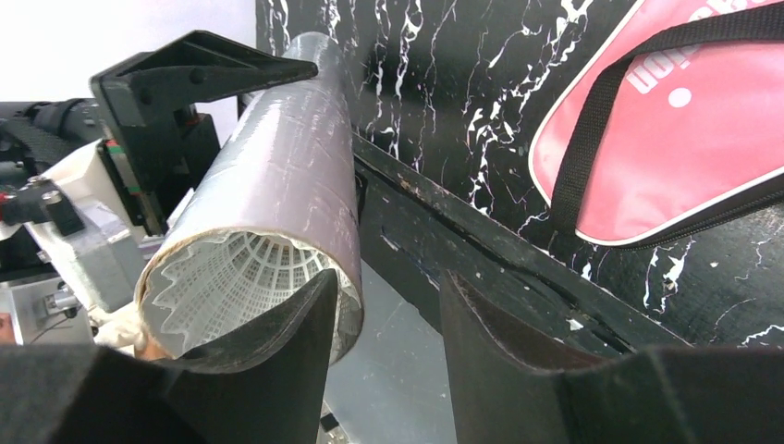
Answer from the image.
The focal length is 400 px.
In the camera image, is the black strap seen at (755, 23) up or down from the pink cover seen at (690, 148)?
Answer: Up.
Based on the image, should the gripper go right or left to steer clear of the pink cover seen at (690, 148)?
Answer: Left.
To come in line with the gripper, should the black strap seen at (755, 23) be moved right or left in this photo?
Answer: Left.
